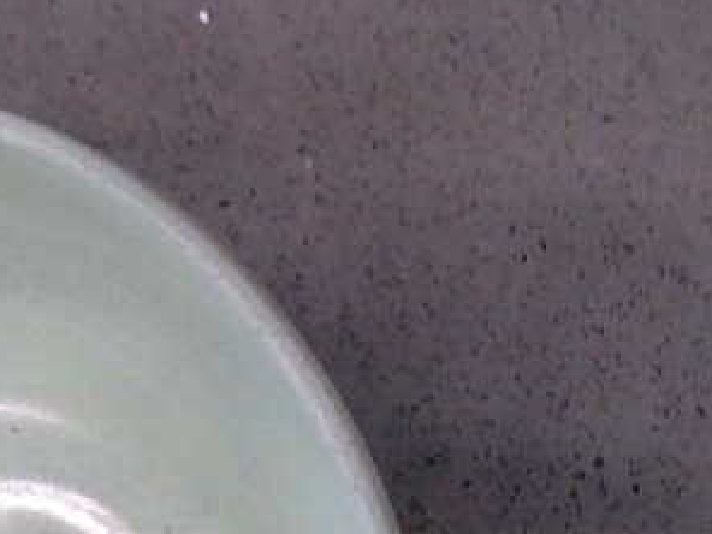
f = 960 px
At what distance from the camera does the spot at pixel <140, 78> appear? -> 26.8 cm
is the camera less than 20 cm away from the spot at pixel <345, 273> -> no
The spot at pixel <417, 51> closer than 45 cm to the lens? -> yes
